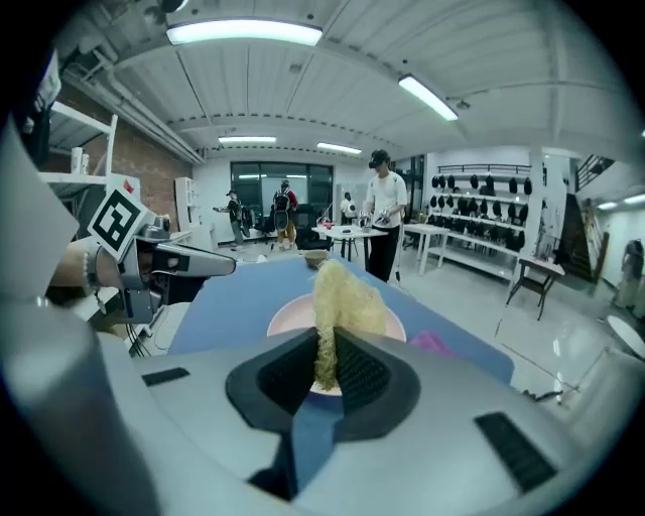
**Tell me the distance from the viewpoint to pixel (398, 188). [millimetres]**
1501 mm

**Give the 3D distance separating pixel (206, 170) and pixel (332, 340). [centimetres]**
540.4 cm

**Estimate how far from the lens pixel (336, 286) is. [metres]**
0.115 m

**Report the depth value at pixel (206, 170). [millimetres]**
3403 mm

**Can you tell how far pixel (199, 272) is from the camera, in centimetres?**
15.1 cm

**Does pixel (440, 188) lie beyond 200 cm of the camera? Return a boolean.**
True

